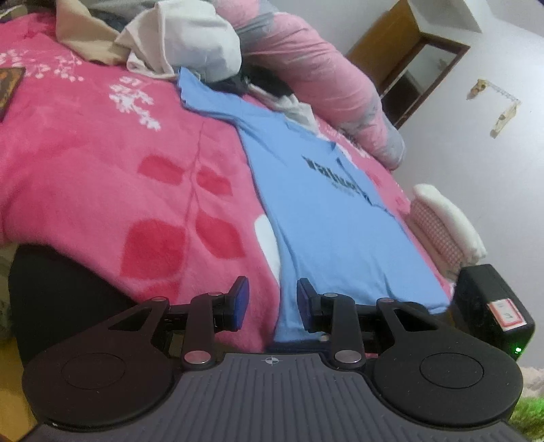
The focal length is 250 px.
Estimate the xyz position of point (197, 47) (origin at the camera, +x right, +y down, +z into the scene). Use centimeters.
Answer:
(-15.0, -35.3, 40.1)

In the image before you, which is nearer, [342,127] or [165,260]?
[165,260]

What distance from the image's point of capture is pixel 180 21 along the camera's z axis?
34.1cm

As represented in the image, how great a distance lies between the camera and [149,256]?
15.8cm

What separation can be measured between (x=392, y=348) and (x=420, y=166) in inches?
87.12

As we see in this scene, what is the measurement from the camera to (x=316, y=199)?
0.40 m

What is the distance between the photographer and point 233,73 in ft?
1.77

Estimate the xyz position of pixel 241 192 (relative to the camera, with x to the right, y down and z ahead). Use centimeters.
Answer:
(-3.6, -3.8, 28.8)

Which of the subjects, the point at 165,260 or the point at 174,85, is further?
the point at 174,85

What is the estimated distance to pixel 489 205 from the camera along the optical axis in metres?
1.27

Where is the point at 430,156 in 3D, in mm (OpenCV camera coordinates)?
(1304, -569, 1774)

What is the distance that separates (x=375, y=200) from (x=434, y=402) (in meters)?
0.65

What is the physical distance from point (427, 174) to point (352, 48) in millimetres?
1441

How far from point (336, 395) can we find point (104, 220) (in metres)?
0.16

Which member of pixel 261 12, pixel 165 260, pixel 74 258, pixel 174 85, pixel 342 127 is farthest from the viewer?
pixel 342 127

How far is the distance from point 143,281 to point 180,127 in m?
0.23

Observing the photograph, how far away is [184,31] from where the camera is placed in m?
0.36

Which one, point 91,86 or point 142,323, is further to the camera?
point 91,86

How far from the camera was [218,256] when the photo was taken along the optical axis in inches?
8.03

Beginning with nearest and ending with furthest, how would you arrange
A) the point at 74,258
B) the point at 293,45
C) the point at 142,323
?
1. the point at 142,323
2. the point at 74,258
3. the point at 293,45

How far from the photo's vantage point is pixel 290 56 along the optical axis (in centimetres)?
70.7

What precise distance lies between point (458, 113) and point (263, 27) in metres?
1.91

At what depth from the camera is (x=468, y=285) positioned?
6.10 inches
